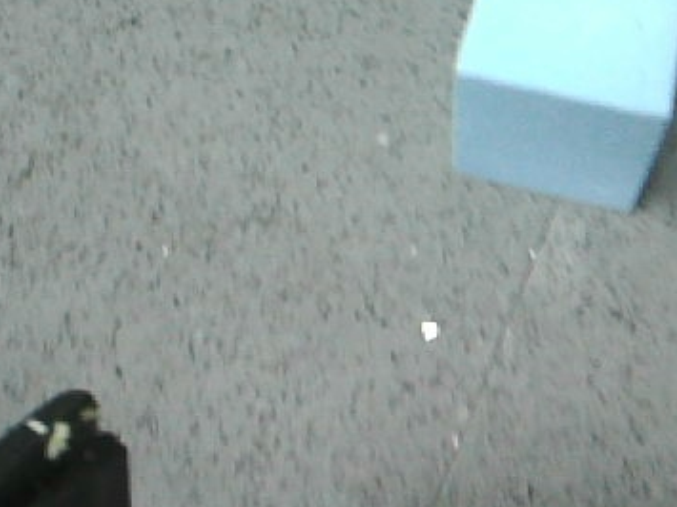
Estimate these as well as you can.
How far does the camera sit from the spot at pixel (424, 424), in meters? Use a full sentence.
The camera is separated from the spot at pixel (424, 424) by 0.277 m.
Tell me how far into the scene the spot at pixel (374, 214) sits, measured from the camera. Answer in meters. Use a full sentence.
Looking through the camera, the spot at pixel (374, 214) is about 0.304 m away.
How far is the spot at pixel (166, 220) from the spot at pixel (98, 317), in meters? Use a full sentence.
The straight-line distance between the spot at pixel (166, 220) and the spot at pixel (98, 317) is 0.037 m.
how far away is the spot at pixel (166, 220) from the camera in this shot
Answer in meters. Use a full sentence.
From the lens, the spot at pixel (166, 220) is about 0.310 m away.
